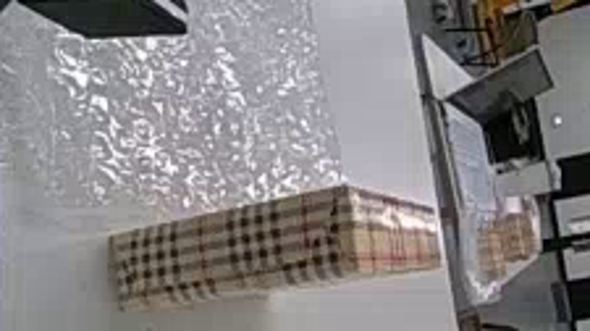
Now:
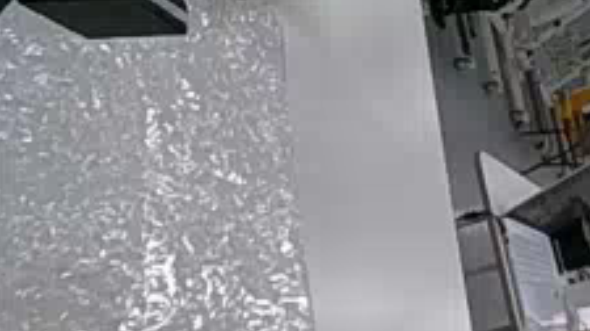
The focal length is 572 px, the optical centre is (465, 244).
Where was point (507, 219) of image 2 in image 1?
[447, 104]
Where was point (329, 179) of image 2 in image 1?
[321, 27]
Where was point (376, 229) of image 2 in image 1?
[359, 82]
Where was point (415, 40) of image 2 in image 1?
out of view
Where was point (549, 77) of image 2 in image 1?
out of view
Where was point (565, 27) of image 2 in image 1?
out of view
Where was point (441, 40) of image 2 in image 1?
out of view
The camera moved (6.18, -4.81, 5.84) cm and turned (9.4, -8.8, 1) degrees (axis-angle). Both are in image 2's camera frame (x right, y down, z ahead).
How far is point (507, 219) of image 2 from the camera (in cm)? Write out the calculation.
Match in image 1: (447, 104)
Lens distortion: small
Without the rotation = (447, 104) rotated by (-9.4, 8.8, -1) degrees = (533, 200)
Shift in x = 533 - 507 = 26 px
Pixels from centre = 533 - 465 = 68 px
Depth = (focal length * move right - pixels from centre * move ahead) / shift = (572 * 6.18 - 68 * 5.84) / 26 = (3534.96 - 397.12) / 26 = 3137.84 / 26 = 120.7 cm
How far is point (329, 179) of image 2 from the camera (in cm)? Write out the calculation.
Match in image 1: (321, 27)
Lens distortion: small
Without the rotation = (321, 27) rotated by (-9.4, 8.8, -1) degrees = (413, 135)
Shift in x = 413 - 329 = 84 px
Pixels from centre = 413 - 465 = -52 px
Depth = (focal length * move right - pixels from centre * move ahead) / shift = (572 * 6.18 - (-52) * 5.84) / 84 = (3534.96 - (-303.68)) / 84 = 3838.64 / 84 = 45.7 cm
